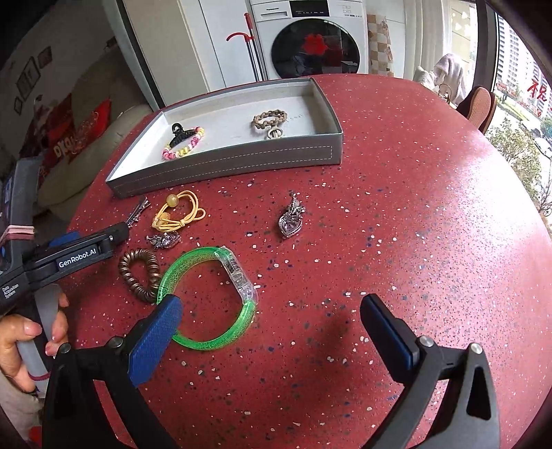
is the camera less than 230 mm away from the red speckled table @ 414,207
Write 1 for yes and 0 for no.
1
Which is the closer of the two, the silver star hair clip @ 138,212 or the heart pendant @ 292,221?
the heart pendant
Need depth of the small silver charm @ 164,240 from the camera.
around 177 mm
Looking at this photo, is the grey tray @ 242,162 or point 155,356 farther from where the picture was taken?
the grey tray @ 242,162
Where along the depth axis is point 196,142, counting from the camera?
around 260 mm
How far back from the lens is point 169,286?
around 148 mm
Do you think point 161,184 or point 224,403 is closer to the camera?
point 224,403
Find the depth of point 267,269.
around 151 mm
